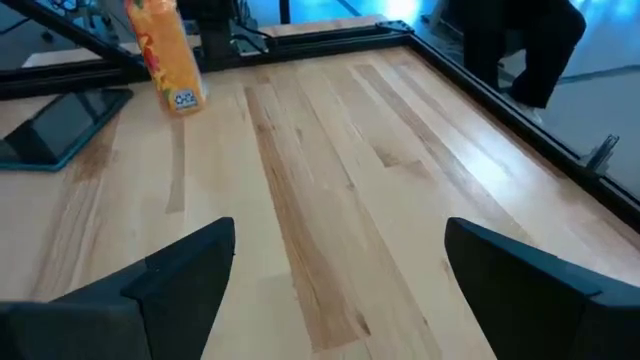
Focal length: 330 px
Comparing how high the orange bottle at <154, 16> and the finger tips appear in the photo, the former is higher.
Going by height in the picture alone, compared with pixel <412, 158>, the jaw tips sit lower.
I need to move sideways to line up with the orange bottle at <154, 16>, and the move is 21.0 centimeters to the left.
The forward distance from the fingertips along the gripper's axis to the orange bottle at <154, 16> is 34.0 centimeters.
